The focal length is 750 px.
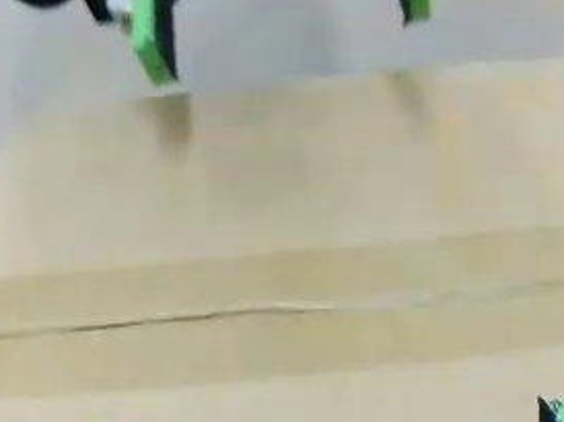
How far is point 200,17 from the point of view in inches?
22.68

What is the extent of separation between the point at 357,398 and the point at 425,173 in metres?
0.093

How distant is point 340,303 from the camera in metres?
0.215

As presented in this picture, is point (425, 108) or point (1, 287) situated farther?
point (425, 108)

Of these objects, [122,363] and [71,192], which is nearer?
[122,363]

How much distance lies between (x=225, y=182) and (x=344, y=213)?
0.045 metres

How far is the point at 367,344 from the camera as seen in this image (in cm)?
20.3

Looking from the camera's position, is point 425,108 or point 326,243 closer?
point 326,243

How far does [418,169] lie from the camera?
255 millimetres

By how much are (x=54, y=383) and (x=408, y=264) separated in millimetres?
110

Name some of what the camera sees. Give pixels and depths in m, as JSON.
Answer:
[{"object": "box", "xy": [408, 348], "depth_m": 0.200}]

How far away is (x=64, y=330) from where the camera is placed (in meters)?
0.219

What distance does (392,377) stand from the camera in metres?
0.194

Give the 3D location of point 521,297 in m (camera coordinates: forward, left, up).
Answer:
(0.209, -0.070, -0.025)

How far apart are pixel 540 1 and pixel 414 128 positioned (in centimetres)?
34.5

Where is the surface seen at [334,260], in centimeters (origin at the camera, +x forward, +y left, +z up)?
(22.8, -1.6, -1.5)

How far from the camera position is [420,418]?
0.184 metres

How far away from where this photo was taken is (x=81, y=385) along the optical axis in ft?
0.663
